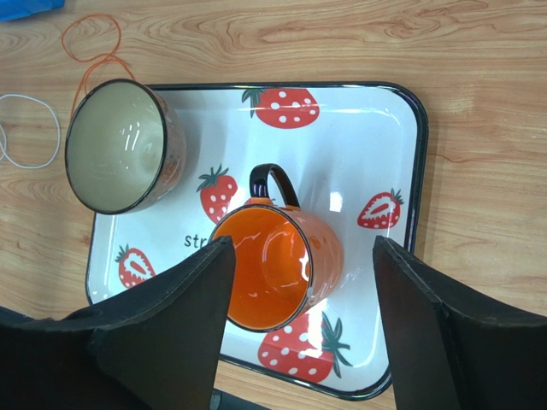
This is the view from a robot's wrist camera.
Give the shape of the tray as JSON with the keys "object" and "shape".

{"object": "tray", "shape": "rectangle with rounded corners"}

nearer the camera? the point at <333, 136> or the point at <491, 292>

point at <491, 292>

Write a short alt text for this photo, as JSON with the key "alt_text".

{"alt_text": "Two mugs and a strawberry-patterned tray on a wooden surface, seen from above with dark gripper fingers in the foreground."}

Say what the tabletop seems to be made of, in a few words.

Wood or wood-look laminate

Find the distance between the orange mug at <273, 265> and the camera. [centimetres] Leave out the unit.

34.2

